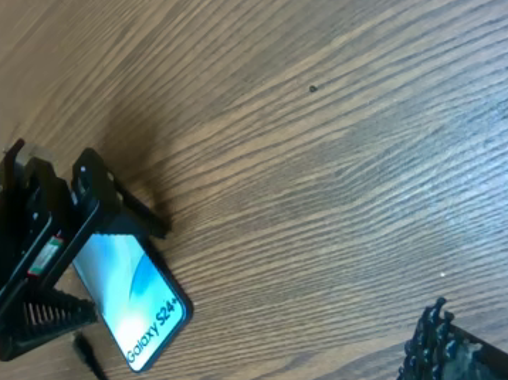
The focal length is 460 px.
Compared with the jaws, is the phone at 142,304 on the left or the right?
left

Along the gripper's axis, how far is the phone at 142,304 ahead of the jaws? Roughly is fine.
20 centimeters

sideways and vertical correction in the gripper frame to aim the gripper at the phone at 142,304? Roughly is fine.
left 4 centimeters / down 16 centimeters

